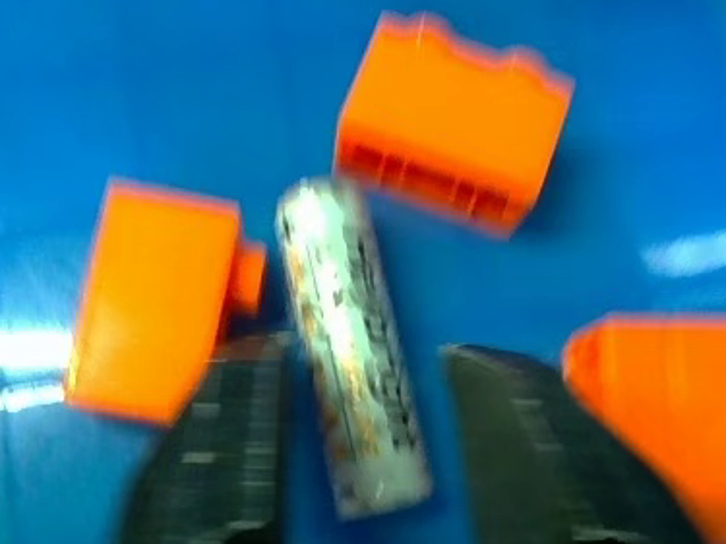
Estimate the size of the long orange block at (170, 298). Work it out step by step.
Physical span ≈ 3.0 cm
Edge pixels: (144, 419), (193, 196)
Apparent span = √((193 − 144)² + (419 − 196)²) = 228 px
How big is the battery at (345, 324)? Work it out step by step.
Physical span ≈ 4.7 cm
Edge pixels: (312, 178), (388, 510)
Apparent span = √((388 − 312)² + (510 − 178)²) = 341 px
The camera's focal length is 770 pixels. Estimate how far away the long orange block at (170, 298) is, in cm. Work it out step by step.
Distance = focal length × physical span ÷ apparent span = 770 × 3.0 ÷ 228 = 10.1 cm
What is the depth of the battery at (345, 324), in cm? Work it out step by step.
Distance = focal length × physical span ÷ apparent span = 770 × 4.7 ÷ 341 = 10.6 cm
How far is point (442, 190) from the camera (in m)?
0.12
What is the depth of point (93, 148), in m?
0.12
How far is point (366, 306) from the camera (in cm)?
10.6
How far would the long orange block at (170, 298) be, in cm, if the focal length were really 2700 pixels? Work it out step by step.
Distance = focal length × physical span ÷ apparent span = 2700 × 3.0 ÷ 228 = 35.5 cm
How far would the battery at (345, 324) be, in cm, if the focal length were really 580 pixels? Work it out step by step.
Distance = focal length × physical span ÷ apparent span = 580 × 4.7 ÷ 341 = 8.0 cm
